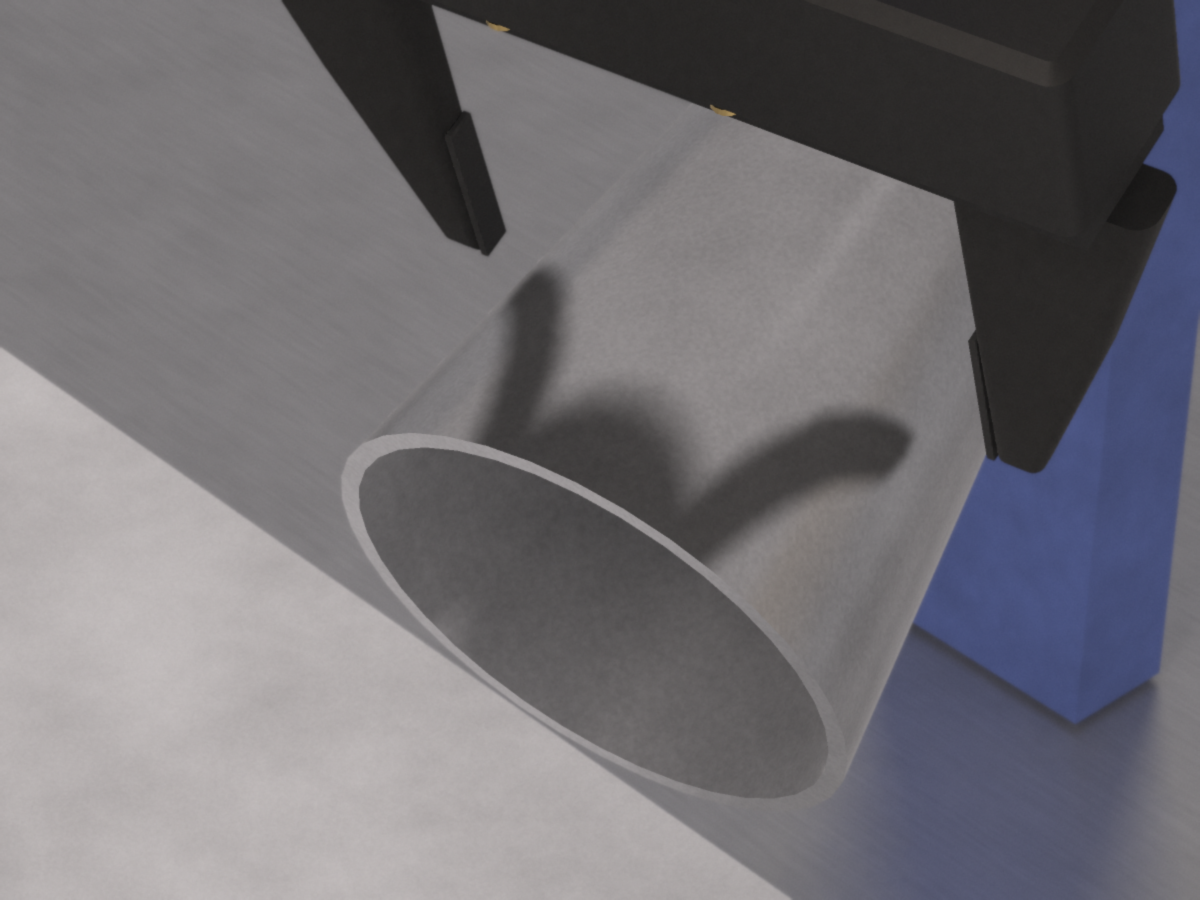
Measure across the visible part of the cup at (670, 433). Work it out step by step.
Actual span: about 7.4 cm
Endpoints: (461, 342), (942, 552)
Span in pixels = sqrt((942 - 461)^2 + (552 - 342)^2) = 525 px
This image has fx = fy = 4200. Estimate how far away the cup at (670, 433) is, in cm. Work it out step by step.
Depth = focal length * actual span / span in pixels = 4200 * 7.4 / 525 = 59.2 cm
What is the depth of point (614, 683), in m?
0.630
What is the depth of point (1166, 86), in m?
0.509
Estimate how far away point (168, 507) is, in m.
1.078
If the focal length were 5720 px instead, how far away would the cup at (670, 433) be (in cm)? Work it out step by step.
Depth = focal length * actual span / span in pixels = 5720 * 7.4 / 525 = 80.6 cm
